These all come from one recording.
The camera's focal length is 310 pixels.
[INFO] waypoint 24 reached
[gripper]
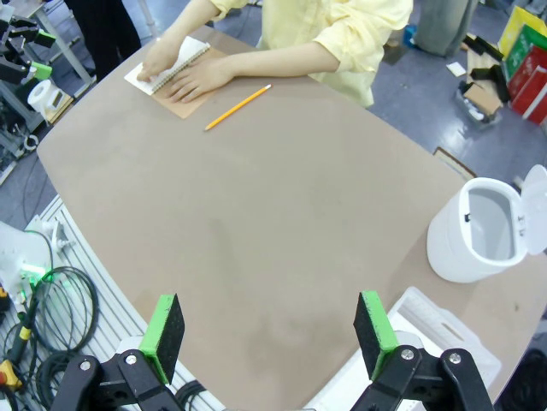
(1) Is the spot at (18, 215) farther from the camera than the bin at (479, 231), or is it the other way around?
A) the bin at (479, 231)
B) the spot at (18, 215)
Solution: B
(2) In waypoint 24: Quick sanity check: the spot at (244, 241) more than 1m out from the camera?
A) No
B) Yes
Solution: A
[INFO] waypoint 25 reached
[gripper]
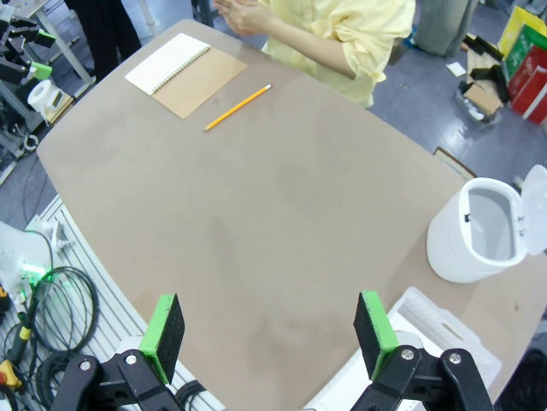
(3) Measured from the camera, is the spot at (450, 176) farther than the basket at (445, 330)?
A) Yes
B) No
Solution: A
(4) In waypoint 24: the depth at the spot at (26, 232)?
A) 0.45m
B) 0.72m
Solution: B
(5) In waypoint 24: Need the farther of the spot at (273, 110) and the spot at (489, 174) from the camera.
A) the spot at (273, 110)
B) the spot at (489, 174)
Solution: B
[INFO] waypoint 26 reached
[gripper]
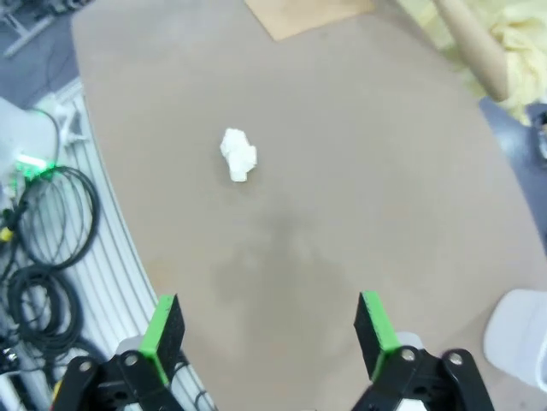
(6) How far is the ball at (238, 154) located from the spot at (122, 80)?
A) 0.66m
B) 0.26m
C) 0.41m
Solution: B
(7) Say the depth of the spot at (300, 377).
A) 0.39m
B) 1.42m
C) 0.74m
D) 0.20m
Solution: A
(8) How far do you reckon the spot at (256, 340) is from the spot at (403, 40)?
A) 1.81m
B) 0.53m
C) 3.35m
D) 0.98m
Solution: B
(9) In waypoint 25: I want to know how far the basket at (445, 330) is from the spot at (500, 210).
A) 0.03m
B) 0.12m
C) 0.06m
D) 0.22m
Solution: D
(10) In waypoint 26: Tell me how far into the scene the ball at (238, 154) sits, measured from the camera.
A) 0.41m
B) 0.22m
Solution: A
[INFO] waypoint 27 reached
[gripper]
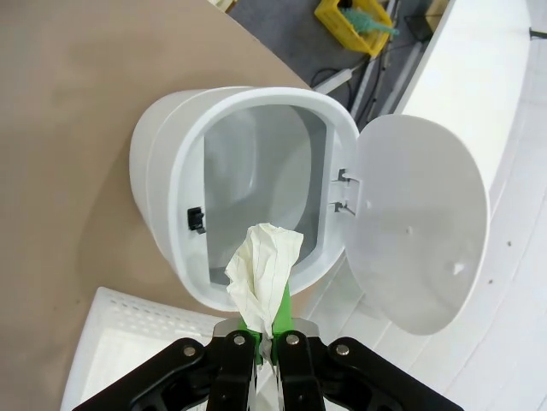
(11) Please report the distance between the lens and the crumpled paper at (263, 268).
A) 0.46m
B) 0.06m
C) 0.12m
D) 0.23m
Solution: C
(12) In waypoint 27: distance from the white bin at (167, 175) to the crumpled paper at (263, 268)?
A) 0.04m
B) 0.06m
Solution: B
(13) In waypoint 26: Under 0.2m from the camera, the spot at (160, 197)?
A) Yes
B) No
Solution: B
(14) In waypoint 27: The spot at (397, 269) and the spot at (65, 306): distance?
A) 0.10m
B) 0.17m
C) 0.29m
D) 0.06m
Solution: C
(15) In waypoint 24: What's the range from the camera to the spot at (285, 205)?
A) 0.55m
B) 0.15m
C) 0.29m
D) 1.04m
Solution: A
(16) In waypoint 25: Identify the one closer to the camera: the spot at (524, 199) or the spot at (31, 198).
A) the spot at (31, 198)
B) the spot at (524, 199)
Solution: B
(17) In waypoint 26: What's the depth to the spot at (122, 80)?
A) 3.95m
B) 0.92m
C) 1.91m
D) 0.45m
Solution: D
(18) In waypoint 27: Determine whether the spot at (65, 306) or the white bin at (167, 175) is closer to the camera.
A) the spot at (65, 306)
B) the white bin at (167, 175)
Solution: B
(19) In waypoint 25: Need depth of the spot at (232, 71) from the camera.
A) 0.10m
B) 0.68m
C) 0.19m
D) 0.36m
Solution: B
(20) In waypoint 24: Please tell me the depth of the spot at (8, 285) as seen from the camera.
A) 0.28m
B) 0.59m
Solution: B
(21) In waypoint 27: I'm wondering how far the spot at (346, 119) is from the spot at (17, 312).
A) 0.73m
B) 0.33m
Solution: B
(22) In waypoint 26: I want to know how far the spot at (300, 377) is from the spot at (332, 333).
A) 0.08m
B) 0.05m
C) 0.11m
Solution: A
